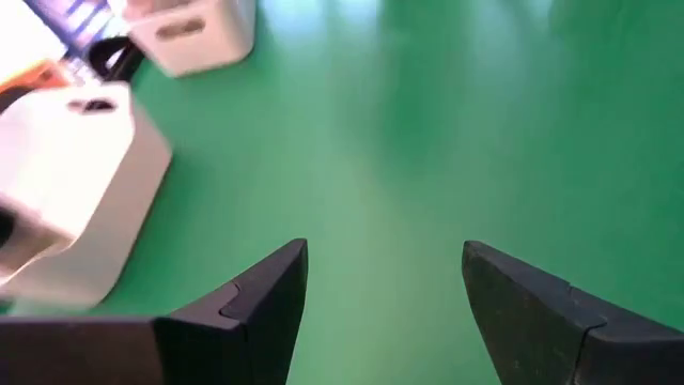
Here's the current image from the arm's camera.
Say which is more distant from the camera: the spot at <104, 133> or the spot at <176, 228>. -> spot at <104, 133>
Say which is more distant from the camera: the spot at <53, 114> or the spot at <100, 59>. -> spot at <100, 59>
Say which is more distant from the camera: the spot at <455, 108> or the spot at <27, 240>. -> spot at <455, 108>
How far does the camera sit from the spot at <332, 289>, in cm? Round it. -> 27
